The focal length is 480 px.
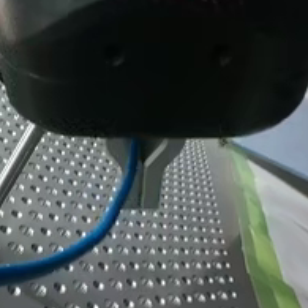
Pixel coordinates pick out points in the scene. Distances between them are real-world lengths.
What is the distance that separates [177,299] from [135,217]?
0.082 m

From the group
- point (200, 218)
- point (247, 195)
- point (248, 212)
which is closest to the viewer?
point (200, 218)

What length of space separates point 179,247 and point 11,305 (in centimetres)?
17.7

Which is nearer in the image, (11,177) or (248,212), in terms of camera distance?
(11,177)

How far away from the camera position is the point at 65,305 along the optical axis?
233mm

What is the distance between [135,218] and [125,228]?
0.023 metres

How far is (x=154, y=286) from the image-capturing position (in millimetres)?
296

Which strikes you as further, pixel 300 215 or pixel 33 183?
pixel 300 215

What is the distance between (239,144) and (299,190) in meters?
0.144

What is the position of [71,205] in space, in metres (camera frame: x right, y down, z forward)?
(-0.056, 0.035, 0.322)

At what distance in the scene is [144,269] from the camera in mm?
306

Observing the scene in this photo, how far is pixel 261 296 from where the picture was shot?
0.379 m

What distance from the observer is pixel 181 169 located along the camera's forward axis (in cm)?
54.2

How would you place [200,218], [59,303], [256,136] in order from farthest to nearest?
[256,136], [200,218], [59,303]

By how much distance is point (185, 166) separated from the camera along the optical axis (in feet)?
1.840

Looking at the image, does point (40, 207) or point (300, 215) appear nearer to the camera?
point (40, 207)

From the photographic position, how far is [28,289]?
0.226 metres

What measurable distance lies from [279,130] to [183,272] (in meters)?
0.769

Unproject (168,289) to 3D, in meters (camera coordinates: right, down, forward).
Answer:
(0.009, 0.086, 0.304)

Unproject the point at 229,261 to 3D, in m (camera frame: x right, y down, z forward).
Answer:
(0.062, 0.088, 0.399)

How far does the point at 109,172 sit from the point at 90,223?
10.0 cm

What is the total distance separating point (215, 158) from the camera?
68.5 cm

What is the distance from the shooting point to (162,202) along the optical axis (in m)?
0.423
